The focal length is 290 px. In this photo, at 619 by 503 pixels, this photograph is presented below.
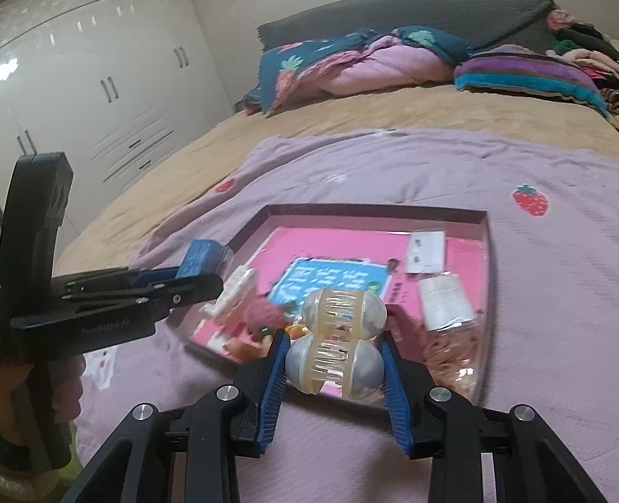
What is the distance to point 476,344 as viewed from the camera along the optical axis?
7.05 inches

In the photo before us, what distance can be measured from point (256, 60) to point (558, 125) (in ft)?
8.248

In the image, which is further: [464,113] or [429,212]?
[464,113]

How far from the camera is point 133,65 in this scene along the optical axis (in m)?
1.703

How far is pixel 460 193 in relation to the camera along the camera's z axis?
36.5cm

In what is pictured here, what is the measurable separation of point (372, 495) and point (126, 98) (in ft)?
8.667

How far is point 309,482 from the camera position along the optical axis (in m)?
0.162

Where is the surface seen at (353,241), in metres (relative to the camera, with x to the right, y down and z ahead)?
(0.054, -0.013, 0.359)

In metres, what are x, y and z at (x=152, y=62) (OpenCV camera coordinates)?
(-1.396, -1.645, 1.841)

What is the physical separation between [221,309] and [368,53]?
1278 mm

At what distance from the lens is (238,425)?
65 millimetres

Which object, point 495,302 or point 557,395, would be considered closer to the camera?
point 557,395

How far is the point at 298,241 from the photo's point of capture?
0.394 m

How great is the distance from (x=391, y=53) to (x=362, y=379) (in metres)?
1.324

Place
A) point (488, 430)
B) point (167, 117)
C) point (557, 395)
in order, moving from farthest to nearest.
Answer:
point (167, 117)
point (557, 395)
point (488, 430)

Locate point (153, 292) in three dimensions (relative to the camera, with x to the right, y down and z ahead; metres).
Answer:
(-0.091, 0.023, 0.151)

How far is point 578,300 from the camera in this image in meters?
0.184

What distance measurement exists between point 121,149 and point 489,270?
2466mm

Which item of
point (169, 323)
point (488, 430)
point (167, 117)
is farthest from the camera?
point (167, 117)

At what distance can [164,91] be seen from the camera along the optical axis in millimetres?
2037

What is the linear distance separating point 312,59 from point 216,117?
183.3 cm

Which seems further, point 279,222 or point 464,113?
point 464,113

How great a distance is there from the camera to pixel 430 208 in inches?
12.21
